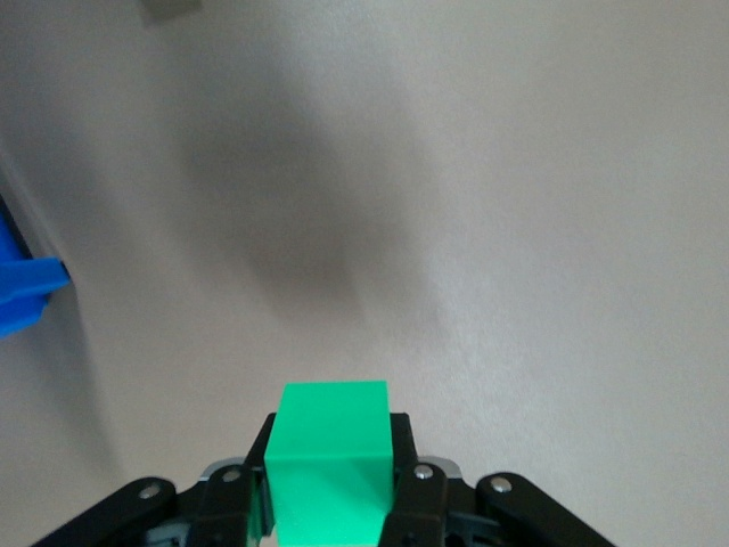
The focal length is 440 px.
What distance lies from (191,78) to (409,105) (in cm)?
12.1

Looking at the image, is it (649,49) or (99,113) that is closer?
(649,49)

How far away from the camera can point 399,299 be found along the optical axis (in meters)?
0.248

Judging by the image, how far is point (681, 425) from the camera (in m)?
0.246

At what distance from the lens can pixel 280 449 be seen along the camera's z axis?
12.0 cm

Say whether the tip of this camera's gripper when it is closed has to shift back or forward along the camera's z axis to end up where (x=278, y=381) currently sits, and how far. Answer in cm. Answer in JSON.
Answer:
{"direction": "forward", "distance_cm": 9.4}

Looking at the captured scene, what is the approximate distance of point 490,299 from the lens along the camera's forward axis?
245 millimetres

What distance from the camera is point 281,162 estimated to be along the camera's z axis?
243 millimetres

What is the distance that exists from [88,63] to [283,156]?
12.2 centimetres

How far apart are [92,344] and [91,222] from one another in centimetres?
7.3

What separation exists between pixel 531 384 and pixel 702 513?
124mm

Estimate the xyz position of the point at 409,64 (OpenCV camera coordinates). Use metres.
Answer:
(0.022, -0.112, 0.234)

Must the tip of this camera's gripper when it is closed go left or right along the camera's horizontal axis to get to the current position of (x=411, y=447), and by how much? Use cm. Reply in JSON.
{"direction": "right", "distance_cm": 2.4}

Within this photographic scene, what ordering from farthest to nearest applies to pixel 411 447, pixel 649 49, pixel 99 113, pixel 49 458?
pixel 49 458 > pixel 99 113 > pixel 649 49 > pixel 411 447

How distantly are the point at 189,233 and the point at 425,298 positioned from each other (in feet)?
0.456

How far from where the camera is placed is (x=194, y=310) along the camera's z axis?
25.6 centimetres

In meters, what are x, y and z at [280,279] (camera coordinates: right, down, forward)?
(-0.049, 0.003, 0.251)

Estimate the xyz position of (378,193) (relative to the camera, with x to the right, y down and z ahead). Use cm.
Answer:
(0.6, -4.5, 24.2)

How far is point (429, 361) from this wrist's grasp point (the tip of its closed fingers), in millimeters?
99

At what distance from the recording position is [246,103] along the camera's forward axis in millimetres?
241

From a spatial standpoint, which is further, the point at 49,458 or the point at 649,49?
the point at 49,458

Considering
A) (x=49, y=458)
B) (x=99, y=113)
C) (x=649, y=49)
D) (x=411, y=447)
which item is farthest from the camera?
(x=49, y=458)

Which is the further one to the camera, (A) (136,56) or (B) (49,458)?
(B) (49,458)

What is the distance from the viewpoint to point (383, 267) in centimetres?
24.6

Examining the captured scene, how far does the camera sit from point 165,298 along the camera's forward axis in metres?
0.256

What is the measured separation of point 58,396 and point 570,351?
30.5 cm

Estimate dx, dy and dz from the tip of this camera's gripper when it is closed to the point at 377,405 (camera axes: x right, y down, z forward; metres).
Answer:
(0.014, -0.019, -0.025)
